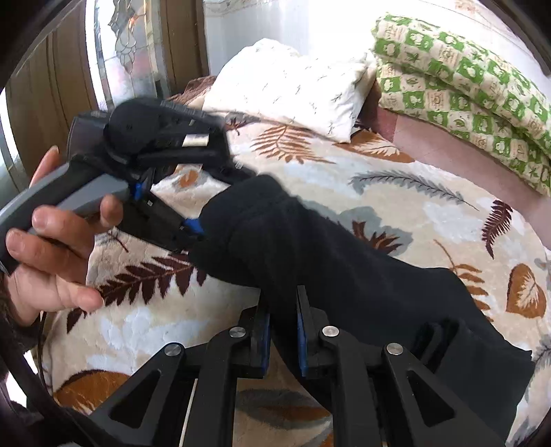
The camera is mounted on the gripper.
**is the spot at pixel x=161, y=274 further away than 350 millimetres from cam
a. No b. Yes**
a. No

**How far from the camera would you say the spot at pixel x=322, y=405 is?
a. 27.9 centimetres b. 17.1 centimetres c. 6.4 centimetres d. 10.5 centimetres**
d. 10.5 centimetres

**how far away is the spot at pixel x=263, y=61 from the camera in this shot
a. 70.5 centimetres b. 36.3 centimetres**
b. 36.3 centimetres

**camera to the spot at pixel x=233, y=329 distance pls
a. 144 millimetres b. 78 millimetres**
b. 78 millimetres

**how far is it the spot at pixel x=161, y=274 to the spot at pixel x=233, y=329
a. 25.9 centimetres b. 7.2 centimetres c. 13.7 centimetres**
c. 13.7 centimetres

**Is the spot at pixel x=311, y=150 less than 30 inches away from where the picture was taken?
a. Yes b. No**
a. Yes

